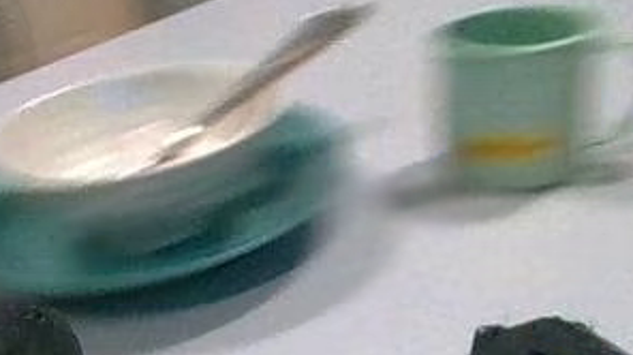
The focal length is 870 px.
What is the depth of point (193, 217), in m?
0.411
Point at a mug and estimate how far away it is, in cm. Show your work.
Position in the image: (520, 60)
Edge pixels: (549, 8), (571, 173)
Apparent size = √((571 − 549)² + (173 − 8)²) = 166 px
Actual size ≈ 8.4 cm
Depth = focal length × actual size / apparent size = 870 × 8.4 / 166 = 44.0 cm
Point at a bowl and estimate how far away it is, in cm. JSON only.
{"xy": [73, 150], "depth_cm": 44.9}
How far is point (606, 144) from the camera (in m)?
0.458
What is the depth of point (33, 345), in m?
0.088
